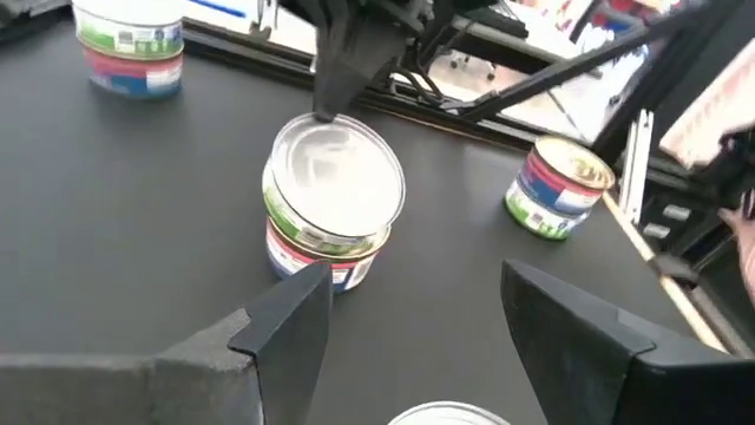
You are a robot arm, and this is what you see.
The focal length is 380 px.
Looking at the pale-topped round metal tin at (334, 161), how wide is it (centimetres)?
8.5
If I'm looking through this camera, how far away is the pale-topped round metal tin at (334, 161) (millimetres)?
236
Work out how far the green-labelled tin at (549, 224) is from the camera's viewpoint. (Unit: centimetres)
38.8
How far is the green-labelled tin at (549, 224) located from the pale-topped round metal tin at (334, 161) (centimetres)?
25.5
